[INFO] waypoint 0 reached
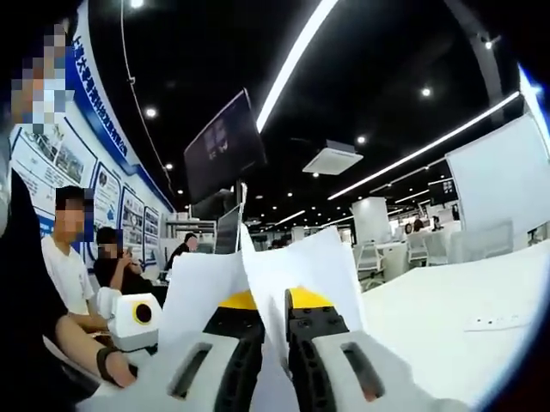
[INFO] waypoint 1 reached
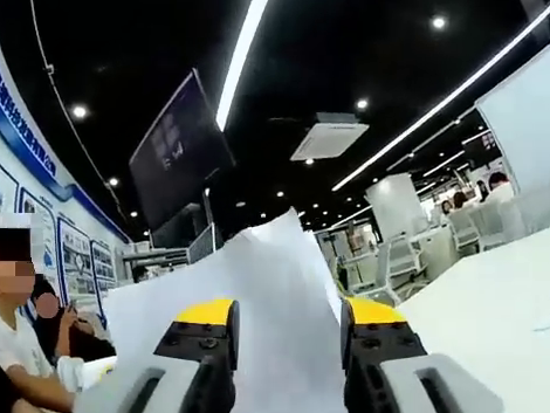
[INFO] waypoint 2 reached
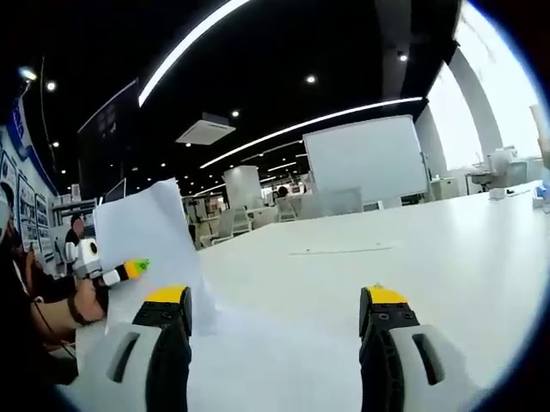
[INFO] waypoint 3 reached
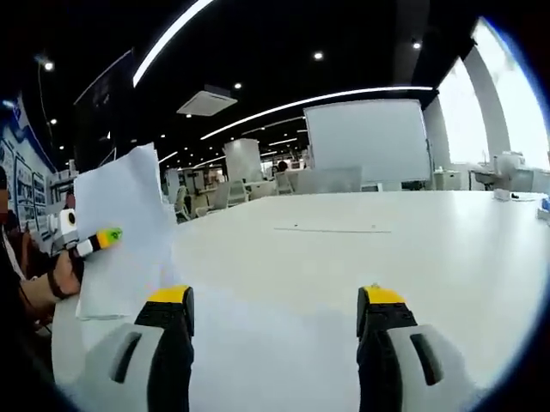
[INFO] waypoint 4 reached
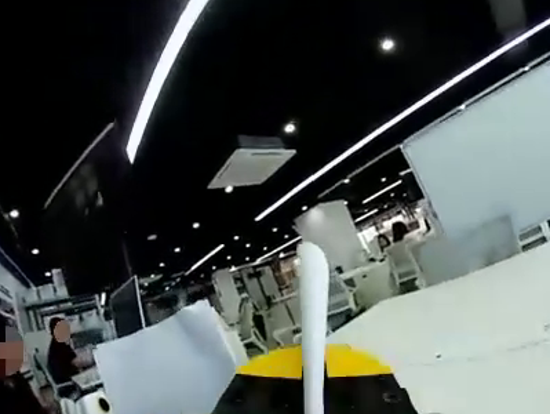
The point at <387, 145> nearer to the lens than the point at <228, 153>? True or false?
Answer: false
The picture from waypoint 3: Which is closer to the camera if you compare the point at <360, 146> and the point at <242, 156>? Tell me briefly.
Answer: The point at <360, 146>, it seems.
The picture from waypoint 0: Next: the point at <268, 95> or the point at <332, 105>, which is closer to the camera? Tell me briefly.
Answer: I'd say the point at <268, 95>.
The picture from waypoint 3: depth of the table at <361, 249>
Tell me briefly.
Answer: Around 1 ft.
